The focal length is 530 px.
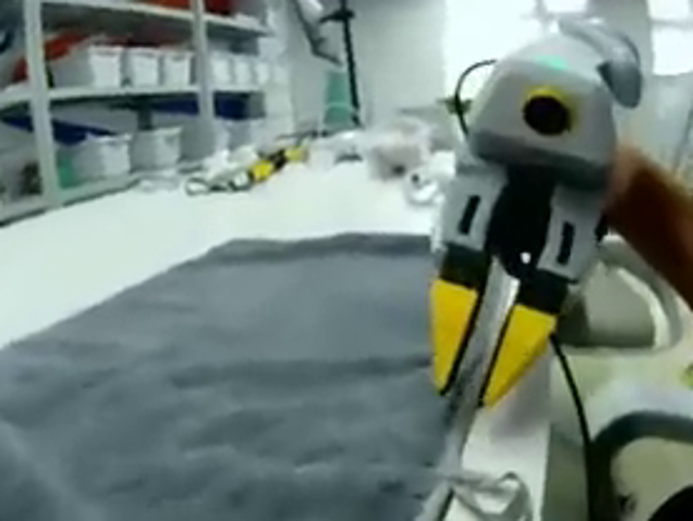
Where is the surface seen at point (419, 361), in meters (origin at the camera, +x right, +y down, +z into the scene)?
(0.040, 0.054, 0.282)

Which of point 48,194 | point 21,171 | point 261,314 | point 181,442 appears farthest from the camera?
point 21,171

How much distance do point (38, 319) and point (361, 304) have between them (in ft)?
0.92

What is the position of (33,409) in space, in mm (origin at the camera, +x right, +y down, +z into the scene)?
(-170, 79, 246)

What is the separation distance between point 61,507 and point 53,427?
0.07 meters

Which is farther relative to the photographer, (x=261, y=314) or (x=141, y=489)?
(x=261, y=314)

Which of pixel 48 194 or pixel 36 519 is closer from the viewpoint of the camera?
pixel 36 519

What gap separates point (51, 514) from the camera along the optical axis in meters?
0.16

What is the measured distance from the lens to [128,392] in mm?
264

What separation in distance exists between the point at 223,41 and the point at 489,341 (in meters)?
4.79

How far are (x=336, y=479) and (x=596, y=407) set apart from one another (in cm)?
29.1

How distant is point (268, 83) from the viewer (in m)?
4.69

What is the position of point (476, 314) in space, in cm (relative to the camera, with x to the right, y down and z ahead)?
(6.1, 2.4, 24.1)

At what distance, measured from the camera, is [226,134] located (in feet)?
13.61

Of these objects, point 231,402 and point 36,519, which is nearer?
point 36,519

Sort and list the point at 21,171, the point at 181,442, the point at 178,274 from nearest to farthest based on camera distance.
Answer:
the point at 181,442 → the point at 178,274 → the point at 21,171

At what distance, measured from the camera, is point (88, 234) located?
2.655 feet

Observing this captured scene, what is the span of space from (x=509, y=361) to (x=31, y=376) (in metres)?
0.28

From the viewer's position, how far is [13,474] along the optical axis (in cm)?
18.8

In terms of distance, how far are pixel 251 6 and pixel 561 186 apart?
16.938ft

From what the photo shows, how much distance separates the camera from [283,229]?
686 millimetres

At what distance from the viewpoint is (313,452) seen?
206 millimetres

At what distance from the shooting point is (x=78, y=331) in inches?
14.10
